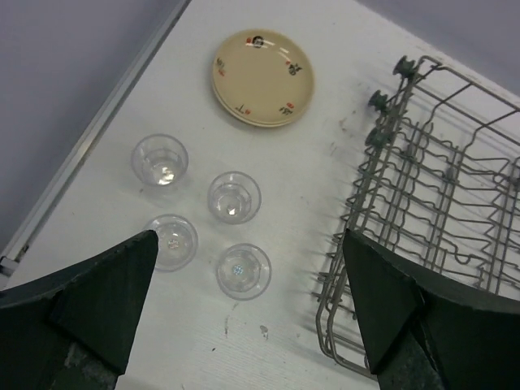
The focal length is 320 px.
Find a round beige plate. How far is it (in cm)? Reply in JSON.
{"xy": [262, 72], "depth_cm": 47.0}
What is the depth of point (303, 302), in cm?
43.3
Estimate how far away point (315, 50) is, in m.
0.517
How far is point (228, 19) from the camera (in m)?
0.494
